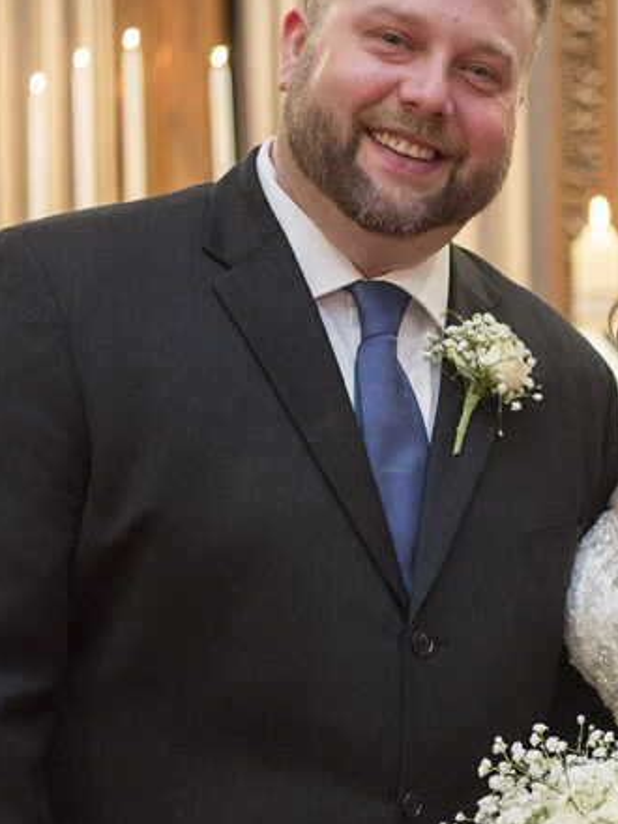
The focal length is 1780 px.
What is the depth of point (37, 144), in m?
4.52
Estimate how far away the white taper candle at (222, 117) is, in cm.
454.3
